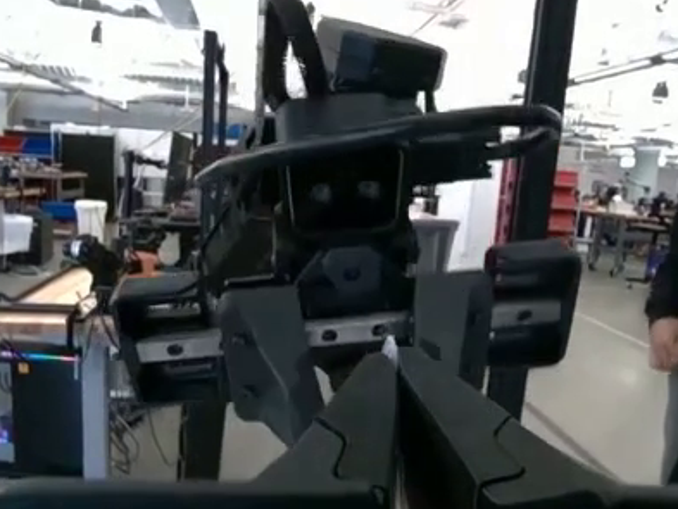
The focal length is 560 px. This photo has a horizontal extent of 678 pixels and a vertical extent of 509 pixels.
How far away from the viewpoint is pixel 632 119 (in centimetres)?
481.5

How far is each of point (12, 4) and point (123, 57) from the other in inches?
37.07

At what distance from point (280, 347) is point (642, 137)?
5.501 m

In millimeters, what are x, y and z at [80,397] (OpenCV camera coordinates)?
(-999, 554, 2136)

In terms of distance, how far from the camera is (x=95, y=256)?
2.026 m

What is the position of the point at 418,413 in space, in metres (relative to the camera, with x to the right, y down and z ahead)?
(0.012, 0.024, 0.084)

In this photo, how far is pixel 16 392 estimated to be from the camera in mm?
2180

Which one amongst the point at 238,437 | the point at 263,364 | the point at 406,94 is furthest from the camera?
the point at 238,437

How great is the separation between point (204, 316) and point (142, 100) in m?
5.082

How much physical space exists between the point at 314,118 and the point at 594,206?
5465 millimetres

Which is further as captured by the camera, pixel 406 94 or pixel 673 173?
pixel 673 173

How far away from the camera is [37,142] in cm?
485.4

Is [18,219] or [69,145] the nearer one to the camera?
[18,219]

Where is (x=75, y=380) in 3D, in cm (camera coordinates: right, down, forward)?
(-101.2, 48.4, 212.5)

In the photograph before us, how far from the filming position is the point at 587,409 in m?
3.300

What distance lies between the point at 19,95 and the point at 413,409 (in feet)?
18.502

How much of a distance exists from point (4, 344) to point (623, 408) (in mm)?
3327

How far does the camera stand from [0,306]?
204.3cm

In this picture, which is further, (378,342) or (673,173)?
(673,173)

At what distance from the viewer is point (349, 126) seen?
0.205 metres

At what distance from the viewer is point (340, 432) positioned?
6.9cm

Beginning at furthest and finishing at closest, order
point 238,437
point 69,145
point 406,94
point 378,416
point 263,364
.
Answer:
1. point 69,145
2. point 238,437
3. point 406,94
4. point 263,364
5. point 378,416

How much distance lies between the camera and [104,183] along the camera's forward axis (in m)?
4.912
